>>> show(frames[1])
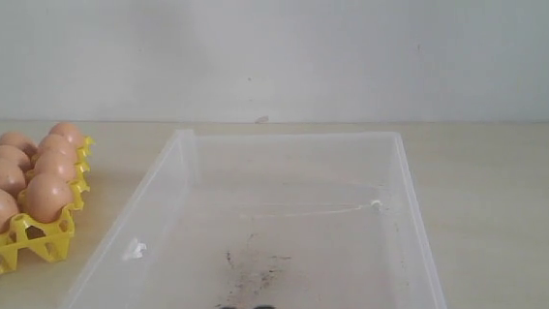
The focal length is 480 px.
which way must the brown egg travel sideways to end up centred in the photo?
Right
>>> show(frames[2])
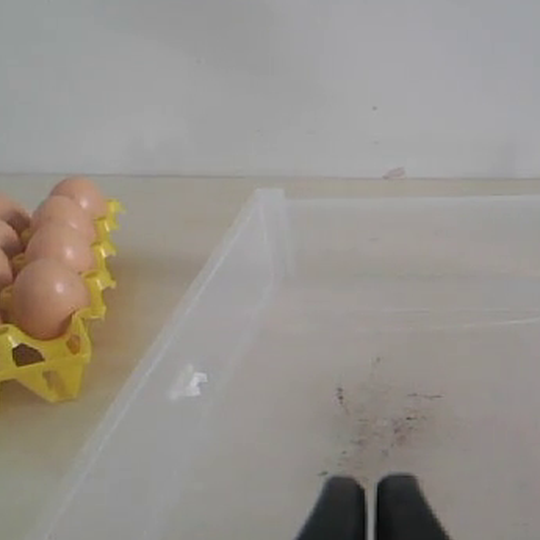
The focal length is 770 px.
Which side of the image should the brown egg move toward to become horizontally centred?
Right
